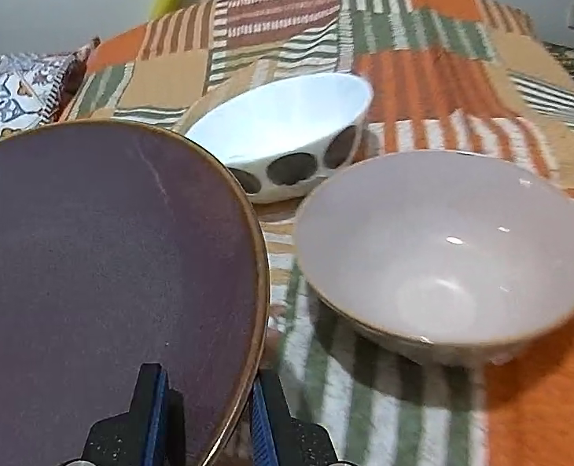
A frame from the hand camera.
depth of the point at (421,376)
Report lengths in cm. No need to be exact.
Approximately 22 cm.
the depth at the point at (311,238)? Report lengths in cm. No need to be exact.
Approximately 25 cm.
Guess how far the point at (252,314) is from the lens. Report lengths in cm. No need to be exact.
Approximately 13 cm.
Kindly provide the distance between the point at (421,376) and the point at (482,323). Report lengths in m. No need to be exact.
Approximately 0.05 m.
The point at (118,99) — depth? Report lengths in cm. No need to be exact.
Approximately 64 cm.
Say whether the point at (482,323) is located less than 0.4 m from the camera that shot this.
Yes.
